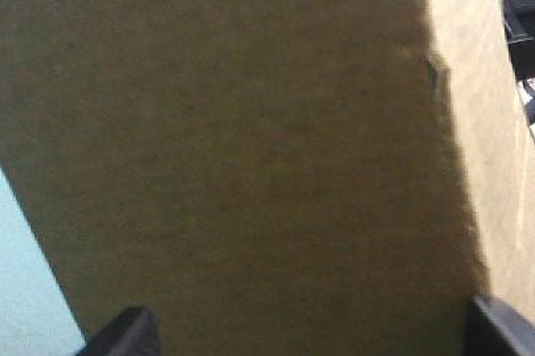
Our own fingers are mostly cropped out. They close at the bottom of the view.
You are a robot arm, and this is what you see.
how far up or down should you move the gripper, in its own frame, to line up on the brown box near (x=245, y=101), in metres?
It's 0.044 m up in the gripper's frame.

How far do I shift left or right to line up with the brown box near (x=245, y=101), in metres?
Close to 0.012 m to the left.

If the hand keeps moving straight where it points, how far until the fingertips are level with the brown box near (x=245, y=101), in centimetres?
1.0 cm ahead.

